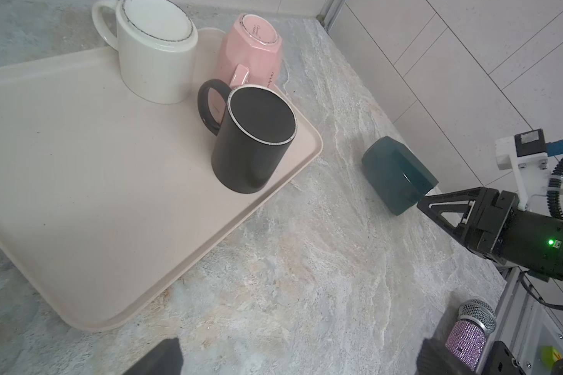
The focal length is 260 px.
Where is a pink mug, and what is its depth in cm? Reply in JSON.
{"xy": [249, 58], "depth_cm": 30.4}
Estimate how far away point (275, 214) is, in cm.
34.6
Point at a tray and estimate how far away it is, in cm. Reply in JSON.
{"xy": [77, 168], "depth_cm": 26.0}
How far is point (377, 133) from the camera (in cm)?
54.6
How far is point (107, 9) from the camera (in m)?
0.29
